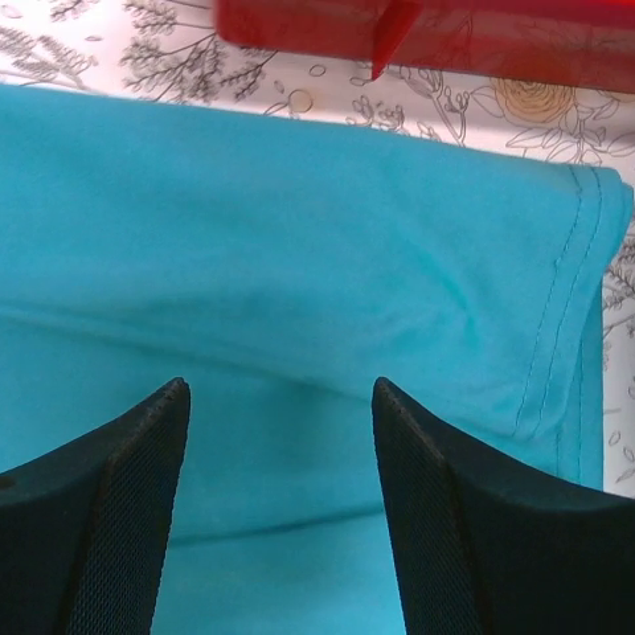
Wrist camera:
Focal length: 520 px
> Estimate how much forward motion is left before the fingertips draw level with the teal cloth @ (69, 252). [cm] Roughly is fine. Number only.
5
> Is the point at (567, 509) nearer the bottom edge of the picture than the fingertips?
yes
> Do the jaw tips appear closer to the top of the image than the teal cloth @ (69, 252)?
no
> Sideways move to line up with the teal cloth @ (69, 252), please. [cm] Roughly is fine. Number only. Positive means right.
-7
